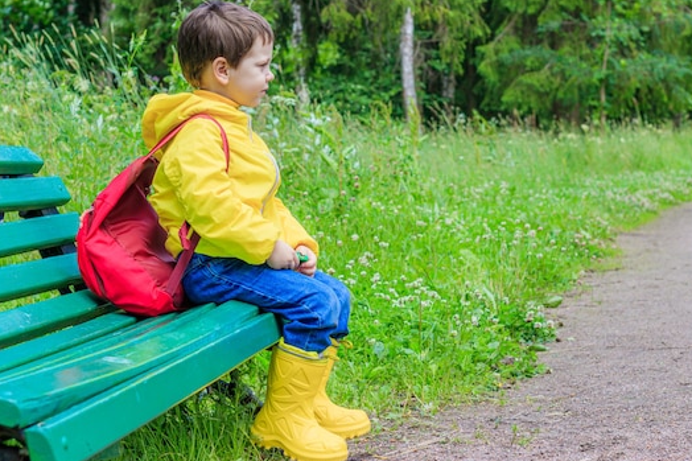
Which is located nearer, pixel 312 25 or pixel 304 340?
pixel 304 340

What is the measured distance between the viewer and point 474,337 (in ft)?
14.2

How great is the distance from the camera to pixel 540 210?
7.93 m

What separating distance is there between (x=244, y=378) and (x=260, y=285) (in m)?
0.95

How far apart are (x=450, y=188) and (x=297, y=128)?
1.58 meters

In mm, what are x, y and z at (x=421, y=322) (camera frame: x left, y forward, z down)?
(-348, 4322, 423)

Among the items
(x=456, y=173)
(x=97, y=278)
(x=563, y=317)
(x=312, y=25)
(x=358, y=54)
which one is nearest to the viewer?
(x=97, y=278)

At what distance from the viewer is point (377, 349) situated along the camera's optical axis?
4049 millimetres

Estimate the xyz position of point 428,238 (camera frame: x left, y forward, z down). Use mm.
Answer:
(-529, 6045, 51)

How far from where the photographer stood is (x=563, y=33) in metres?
20.5

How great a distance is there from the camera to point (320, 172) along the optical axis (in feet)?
22.6

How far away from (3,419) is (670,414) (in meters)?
2.49

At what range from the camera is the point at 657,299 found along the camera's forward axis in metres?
5.59

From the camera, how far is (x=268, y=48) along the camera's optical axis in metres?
3.11

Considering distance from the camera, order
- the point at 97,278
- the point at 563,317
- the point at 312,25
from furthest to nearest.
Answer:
1. the point at 312,25
2. the point at 563,317
3. the point at 97,278

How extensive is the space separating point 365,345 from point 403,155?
145 inches

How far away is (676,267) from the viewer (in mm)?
6714

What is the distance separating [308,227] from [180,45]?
3048mm

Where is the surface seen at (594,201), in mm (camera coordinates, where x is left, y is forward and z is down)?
(-2480, 9369, -289)

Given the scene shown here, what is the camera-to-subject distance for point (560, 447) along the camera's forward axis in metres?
3.17

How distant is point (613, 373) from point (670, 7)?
57.5ft

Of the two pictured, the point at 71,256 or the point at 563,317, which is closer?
the point at 71,256

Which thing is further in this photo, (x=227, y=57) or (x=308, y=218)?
(x=308, y=218)
